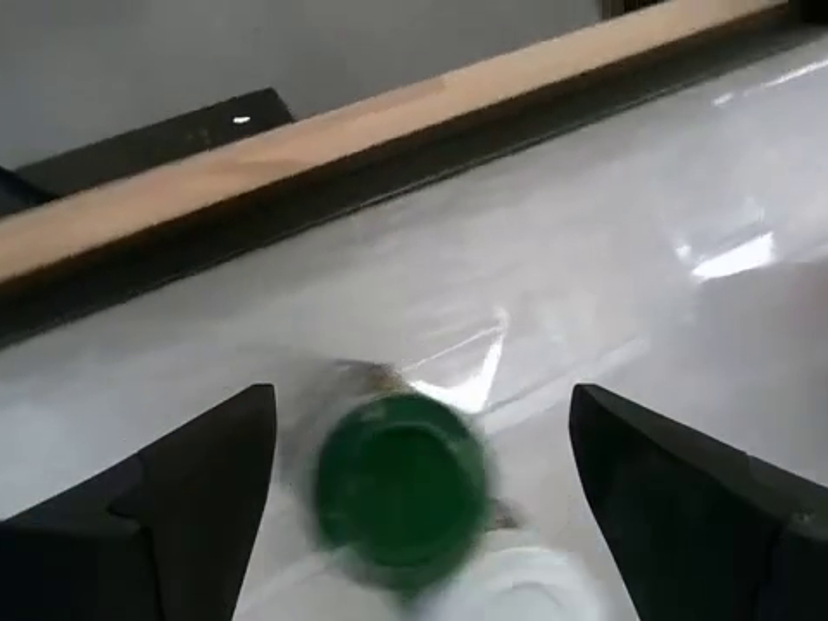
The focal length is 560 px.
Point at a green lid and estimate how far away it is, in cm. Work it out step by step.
Pixel: (399, 483)
Endpoints: (336, 428), (471, 549)
Apparent size = √((471 − 336)² + (549 − 428)²) = 181 px
Real size ≈ 4.2 cm
Depth = focal length × real size ÷ apparent size = 560 × 4.2 ÷ 181 = 13.0 cm
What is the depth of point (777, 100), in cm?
28.8
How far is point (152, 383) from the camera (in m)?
0.215
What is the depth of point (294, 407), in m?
0.226
